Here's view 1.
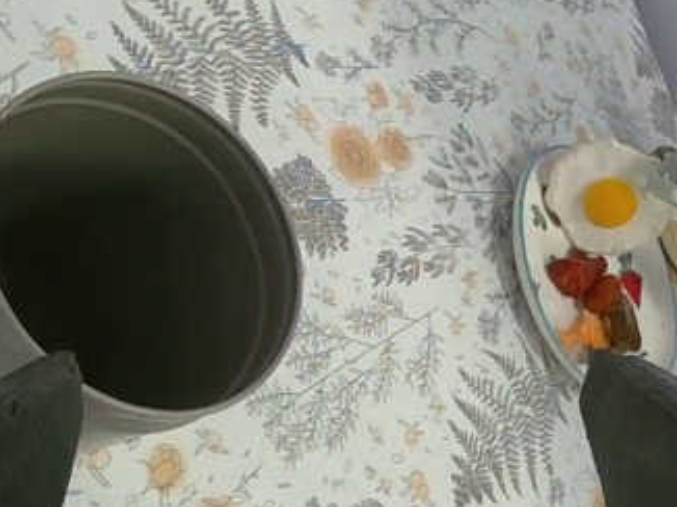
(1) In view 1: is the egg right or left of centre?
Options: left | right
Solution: right
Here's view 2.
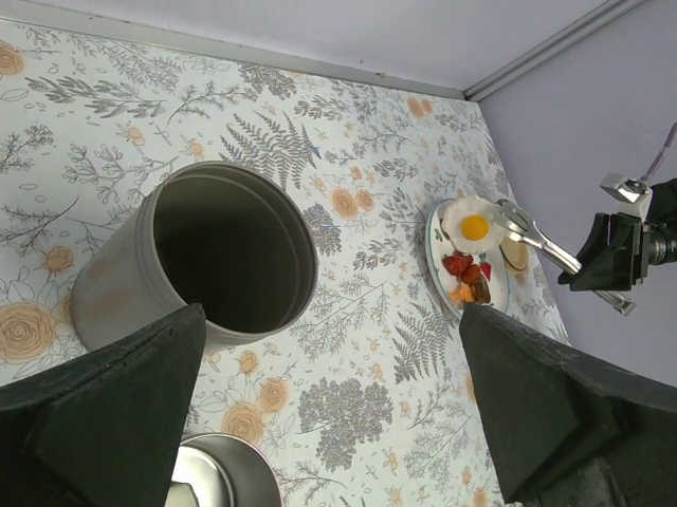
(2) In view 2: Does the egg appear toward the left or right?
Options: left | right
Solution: right
